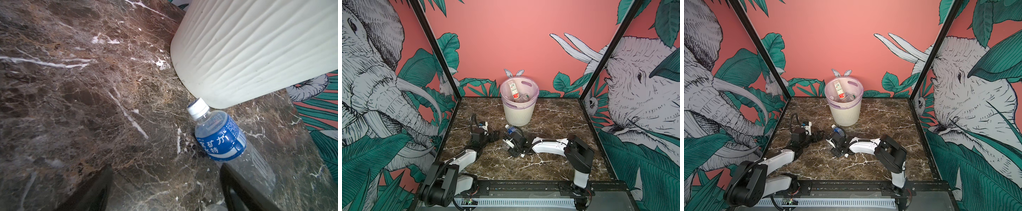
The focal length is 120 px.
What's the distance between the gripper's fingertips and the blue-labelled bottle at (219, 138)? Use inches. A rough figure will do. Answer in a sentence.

It's 4 inches.

